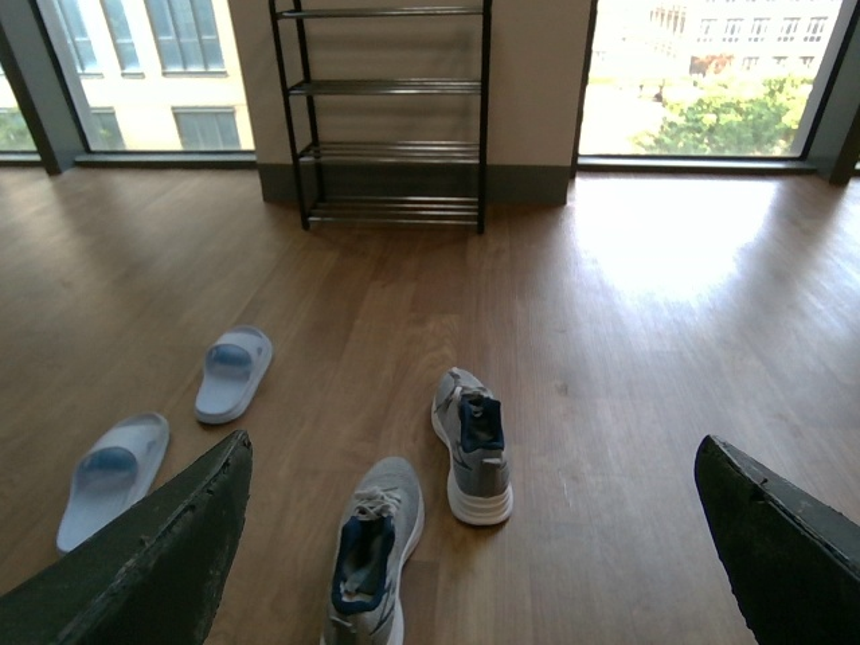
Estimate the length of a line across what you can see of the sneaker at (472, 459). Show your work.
True size ≈ 22.2 cm
Edge pixels: (460, 370), (481, 524)
Size in pixels = sqrt((481 - 460)^2 + (524 - 370)^2) = 155 px
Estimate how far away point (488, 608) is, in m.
0.598
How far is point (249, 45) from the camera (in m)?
1.441
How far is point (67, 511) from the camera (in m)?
0.688
